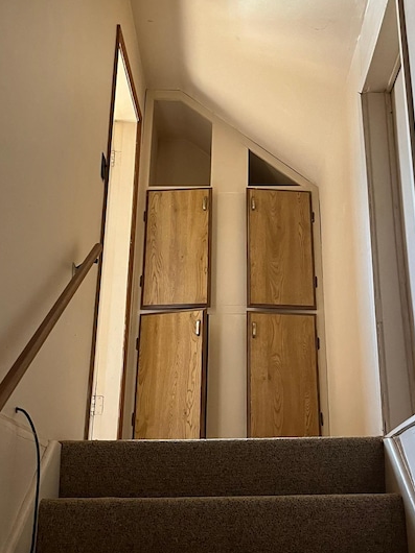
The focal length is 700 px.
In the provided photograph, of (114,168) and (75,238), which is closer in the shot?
(75,238)

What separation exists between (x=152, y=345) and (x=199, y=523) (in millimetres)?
2218

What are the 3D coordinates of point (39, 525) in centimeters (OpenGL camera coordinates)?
(-48, -72, -205)

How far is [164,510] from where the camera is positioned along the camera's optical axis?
205 cm

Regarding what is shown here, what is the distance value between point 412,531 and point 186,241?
2.78 metres

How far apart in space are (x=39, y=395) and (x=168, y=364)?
1947mm

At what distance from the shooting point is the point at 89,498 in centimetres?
222

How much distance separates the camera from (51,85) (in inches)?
90.6

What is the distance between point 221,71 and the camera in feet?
14.3

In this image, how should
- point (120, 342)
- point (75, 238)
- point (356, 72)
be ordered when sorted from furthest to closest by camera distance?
point (120, 342)
point (356, 72)
point (75, 238)

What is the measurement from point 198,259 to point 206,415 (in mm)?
984

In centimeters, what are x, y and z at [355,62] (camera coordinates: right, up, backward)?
(72, 105, -339)

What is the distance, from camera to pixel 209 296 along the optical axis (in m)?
4.38

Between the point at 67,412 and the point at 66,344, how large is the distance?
252mm

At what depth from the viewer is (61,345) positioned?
98.1 inches

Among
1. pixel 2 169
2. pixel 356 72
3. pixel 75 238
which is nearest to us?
pixel 2 169

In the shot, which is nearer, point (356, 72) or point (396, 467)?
point (396, 467)

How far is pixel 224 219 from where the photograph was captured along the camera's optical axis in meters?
4.63

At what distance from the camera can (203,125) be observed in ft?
16.2

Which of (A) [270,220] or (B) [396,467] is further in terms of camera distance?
(A) [270,220]

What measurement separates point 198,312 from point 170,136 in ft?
5.00

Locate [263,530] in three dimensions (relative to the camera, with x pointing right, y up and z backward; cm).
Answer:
(16, -73, -201)

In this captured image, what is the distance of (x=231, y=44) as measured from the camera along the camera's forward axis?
4009 mm
